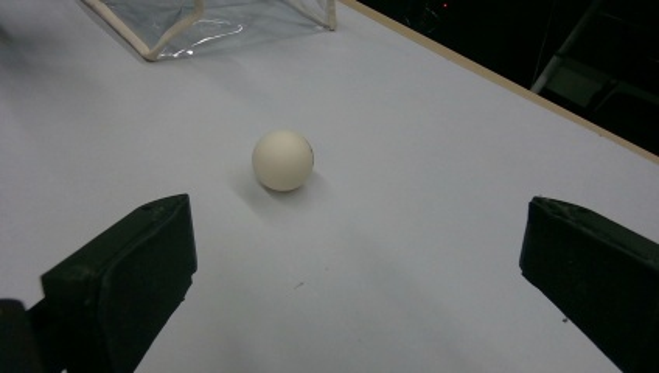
Query: Estimate how far from the lens the ball at column 283, row 160 is. A rough figure will do. Reply in plain English.
Result: It's about 8 inches away.
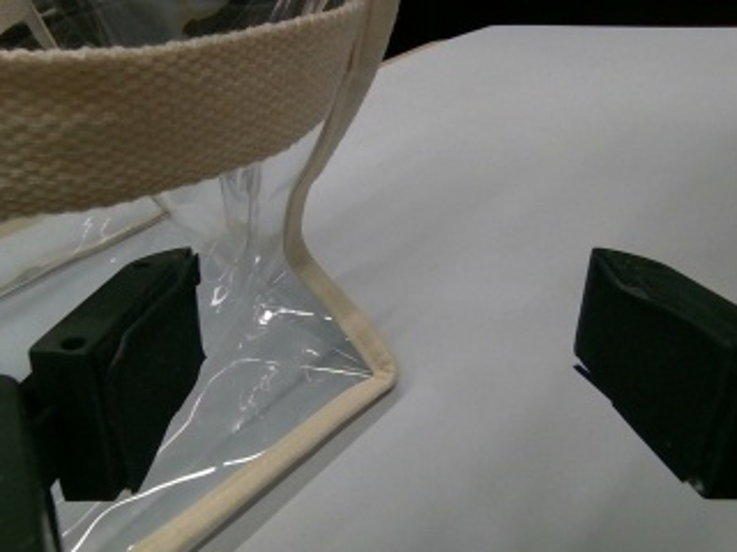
Query: Estimate how far from the lens pixel column 367, row 456 is. A rough figure will do. Reply in plain English.
Result: It's about 7 inches away.
